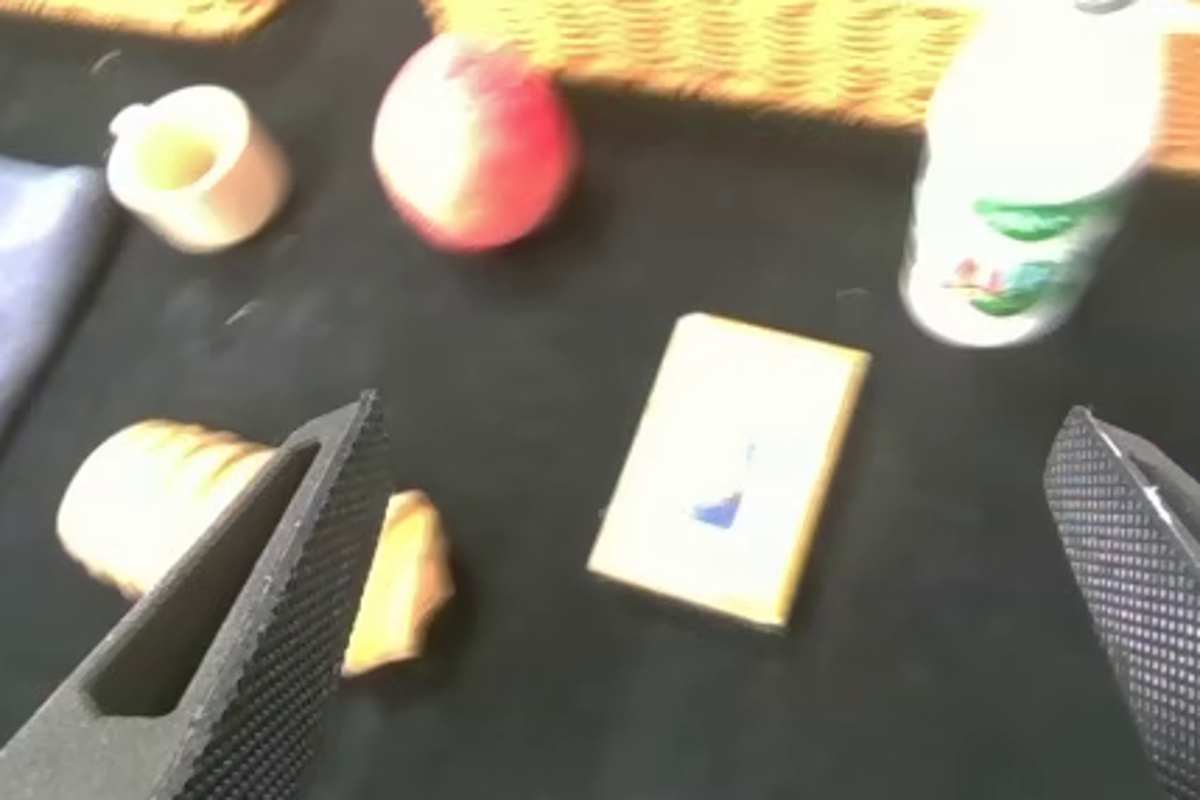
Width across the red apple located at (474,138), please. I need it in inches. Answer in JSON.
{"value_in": 2.8}
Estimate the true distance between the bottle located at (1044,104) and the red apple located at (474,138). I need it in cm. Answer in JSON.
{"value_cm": 18.6}
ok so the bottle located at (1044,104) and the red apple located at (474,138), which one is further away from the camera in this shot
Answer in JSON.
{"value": "red apple"}
